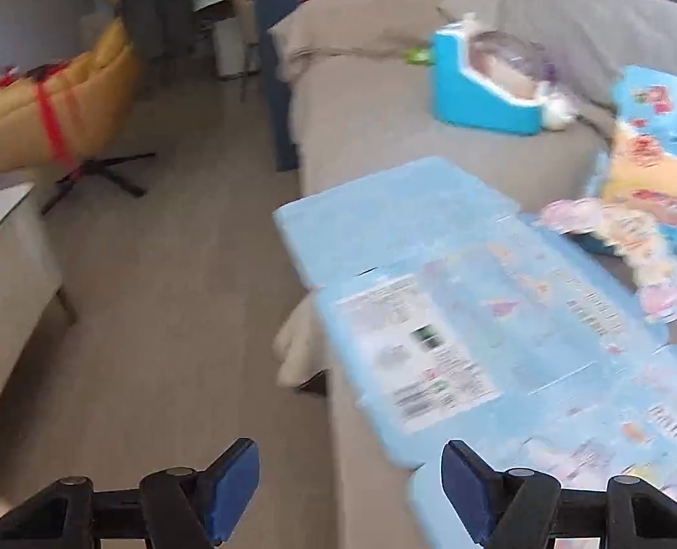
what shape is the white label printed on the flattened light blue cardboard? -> it's a rectangle.
I'd like to know which is nearer the camera: the spot seen at (471, 320) or the yellow chair seen at (57, 99). Answer in JSON. -> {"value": "spot seen at (471, 320)"}
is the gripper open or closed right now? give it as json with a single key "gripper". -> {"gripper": "open"}
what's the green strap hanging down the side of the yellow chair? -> the strap-like thing hanging down the chair is red, not green, and it looks like a ribbon or strap.
Which sits further from the lens, the spot seen at (484, 88) or the surface at (394, 526)? Answer in JSON. -> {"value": "spot seen at (484, 88)"}
